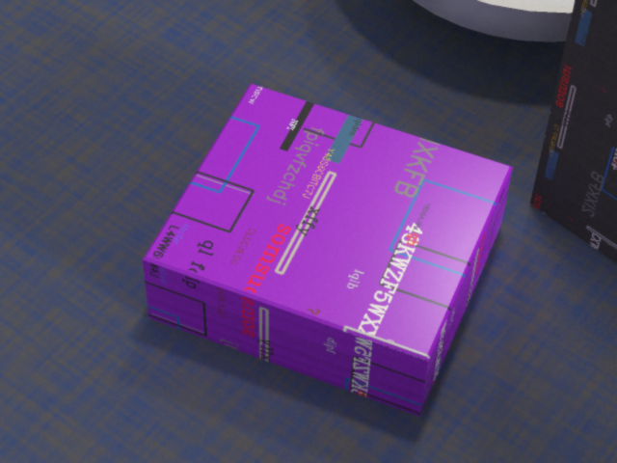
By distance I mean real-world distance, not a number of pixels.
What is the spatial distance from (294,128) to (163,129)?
5.8 cm

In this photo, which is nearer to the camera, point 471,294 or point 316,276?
point 316,276

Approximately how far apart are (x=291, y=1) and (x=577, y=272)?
0.15m

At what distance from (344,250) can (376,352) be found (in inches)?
1.27

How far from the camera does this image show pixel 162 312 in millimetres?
426

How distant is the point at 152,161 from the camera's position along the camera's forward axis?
470 mm

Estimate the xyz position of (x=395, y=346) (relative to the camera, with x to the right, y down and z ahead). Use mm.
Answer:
(23, 31, 392)

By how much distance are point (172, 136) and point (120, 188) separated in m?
0.03

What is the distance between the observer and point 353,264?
40.8 cm

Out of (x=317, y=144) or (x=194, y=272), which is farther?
(x=317, y=144)

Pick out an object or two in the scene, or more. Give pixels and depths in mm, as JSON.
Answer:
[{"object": "box", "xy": [328, 246], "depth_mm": 412}]

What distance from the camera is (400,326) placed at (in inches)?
15.59

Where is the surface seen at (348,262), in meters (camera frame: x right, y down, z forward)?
(0.011, 0.009, 0.409)

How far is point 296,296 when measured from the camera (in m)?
0.40

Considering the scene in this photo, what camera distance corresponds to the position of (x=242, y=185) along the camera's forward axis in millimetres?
425

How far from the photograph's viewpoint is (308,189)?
0.42 metres

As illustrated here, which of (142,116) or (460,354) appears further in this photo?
(142,116)

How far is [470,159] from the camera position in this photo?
1.422ft
